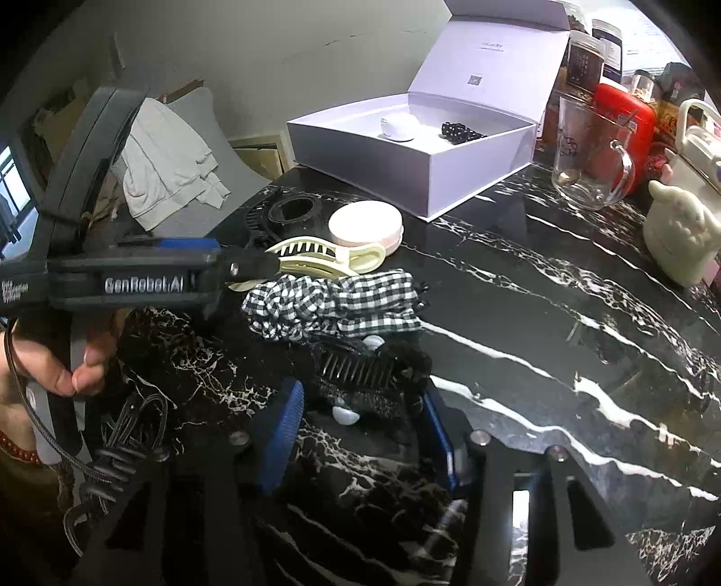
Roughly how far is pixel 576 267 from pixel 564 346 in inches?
3.18

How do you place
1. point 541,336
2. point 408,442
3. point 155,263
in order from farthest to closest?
point 541,336, point 408,442, point 155,263

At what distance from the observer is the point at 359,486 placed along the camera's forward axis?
0.11 m

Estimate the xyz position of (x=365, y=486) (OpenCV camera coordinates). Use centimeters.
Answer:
(0.3, 7.8, 10.6)

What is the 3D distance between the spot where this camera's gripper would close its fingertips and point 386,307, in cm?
4.2

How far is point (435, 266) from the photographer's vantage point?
17.9cm

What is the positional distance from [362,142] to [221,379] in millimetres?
213

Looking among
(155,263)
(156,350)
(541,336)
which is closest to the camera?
(155,263)

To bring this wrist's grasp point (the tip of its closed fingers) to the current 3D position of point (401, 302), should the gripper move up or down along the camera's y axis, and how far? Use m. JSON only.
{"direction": "up", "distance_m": 0.041}

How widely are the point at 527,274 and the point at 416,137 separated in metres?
0.28

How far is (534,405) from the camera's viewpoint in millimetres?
115

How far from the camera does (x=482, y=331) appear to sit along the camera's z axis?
0.15 meters

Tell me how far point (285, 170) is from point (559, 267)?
94.4cm

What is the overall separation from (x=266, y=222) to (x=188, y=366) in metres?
0.12

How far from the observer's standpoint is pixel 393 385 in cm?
11.1

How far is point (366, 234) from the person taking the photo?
6.85 inches

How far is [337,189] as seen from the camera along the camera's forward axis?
0.853 ft

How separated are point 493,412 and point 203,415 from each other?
0.511 ft

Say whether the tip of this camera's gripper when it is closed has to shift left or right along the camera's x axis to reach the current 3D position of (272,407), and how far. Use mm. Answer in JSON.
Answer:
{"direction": "left", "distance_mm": 32}

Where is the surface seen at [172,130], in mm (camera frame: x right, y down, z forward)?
(-579, -568, 581)

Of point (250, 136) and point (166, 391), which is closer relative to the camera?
point (166, 391)

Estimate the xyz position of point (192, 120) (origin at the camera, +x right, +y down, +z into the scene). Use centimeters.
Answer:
(-54.4, -63.0, 62.8)

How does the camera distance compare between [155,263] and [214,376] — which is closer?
[155,263]

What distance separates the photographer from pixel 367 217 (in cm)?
18.5

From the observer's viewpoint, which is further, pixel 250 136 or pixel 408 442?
pixel 250 136

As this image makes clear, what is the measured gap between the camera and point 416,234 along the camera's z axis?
20.2cm

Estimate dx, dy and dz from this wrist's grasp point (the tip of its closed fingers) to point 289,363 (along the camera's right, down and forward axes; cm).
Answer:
(-3.9, -0.8, 2.0)
